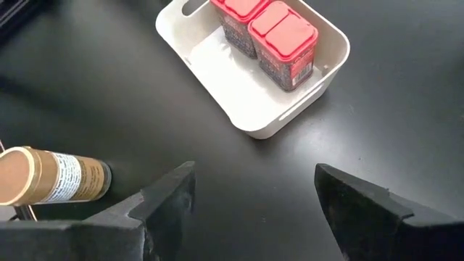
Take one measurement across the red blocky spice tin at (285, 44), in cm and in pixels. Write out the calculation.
Physical size ~ 9.1 cm
Edge pixels: (257, 17), (312, 71)
Size in the image = sqrt((312 - 257)**2 + (71 - 17)**2) = 77 px
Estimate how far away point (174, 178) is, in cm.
8.5
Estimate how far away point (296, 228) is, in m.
0.266
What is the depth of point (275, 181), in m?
0.285
